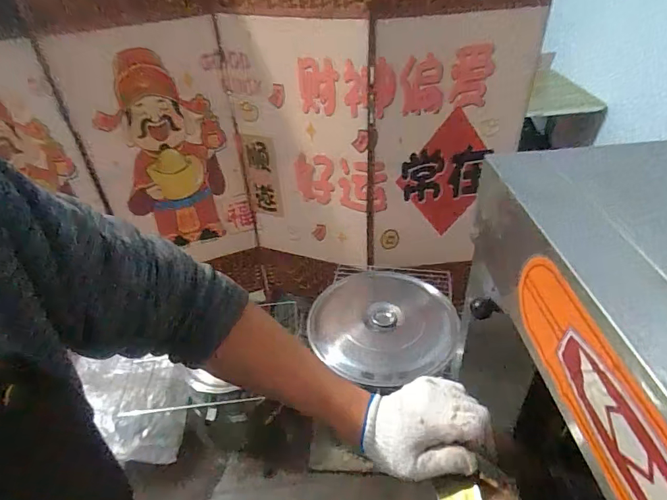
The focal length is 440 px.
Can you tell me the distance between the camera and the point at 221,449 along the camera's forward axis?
157.3cm

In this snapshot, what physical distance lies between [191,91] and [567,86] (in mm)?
1761

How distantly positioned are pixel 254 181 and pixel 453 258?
873 mm

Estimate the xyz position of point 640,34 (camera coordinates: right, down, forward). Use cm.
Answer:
(117.3, -82.2, 169.0)

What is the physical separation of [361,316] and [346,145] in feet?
1.949

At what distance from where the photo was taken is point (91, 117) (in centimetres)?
143.8

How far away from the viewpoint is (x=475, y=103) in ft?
4.648

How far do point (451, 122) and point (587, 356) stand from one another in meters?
1.237

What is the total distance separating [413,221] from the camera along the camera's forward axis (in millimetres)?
1727

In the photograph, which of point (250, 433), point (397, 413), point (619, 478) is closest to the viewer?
point (619, 478)

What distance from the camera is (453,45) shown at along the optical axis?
1387mm

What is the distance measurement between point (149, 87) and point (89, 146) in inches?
11.61

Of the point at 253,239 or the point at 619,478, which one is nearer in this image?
the point at 619,478

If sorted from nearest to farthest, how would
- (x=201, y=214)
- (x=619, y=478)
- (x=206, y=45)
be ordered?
(x=619, y=478) < (x=206, y=45) < (x=201, y=214)

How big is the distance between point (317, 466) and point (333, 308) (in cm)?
56.8

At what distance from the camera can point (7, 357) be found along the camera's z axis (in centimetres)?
32.0

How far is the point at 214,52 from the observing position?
1.421m

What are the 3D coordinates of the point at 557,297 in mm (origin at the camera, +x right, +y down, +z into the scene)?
(201, 43, 396)

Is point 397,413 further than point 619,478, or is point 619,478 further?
point 397,413

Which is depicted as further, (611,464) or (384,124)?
(384,124)

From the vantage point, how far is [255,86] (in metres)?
1.490

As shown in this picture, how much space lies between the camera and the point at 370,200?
165.3 centimetres

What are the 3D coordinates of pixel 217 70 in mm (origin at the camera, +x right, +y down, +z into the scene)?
(-387, -600, 1472)
